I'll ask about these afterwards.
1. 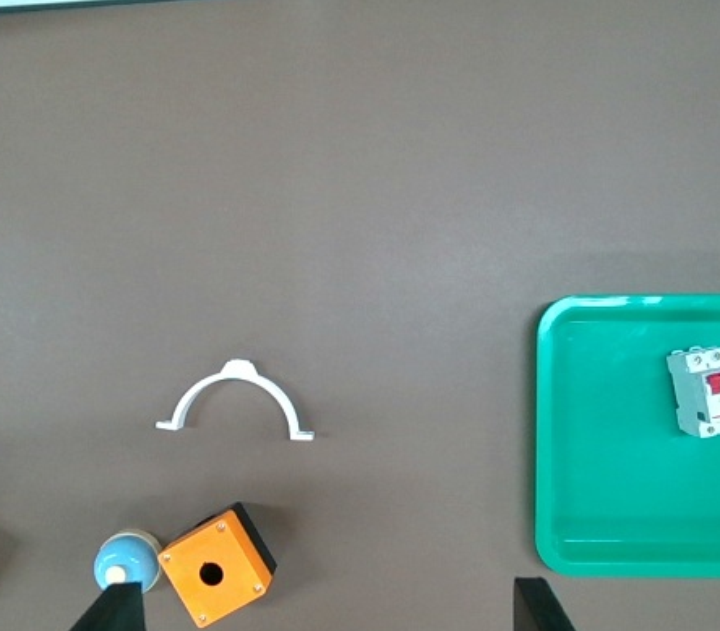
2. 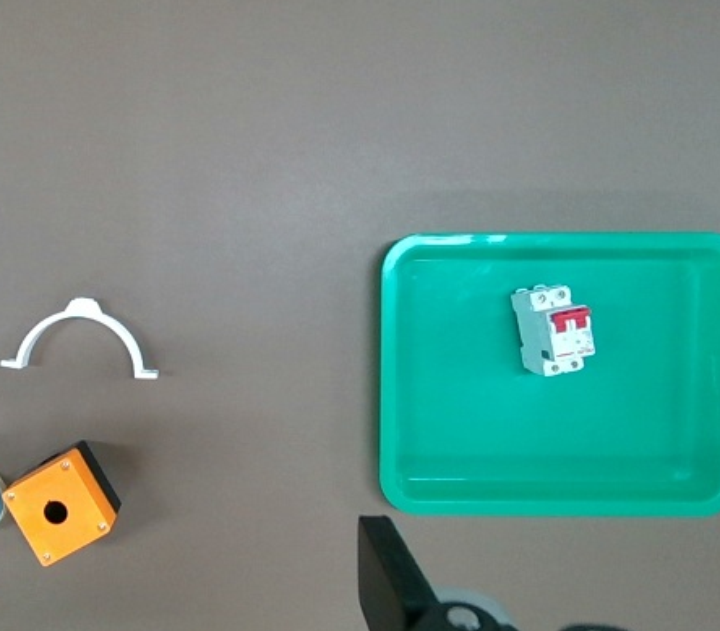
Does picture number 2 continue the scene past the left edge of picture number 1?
No
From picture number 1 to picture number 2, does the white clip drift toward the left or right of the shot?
Left
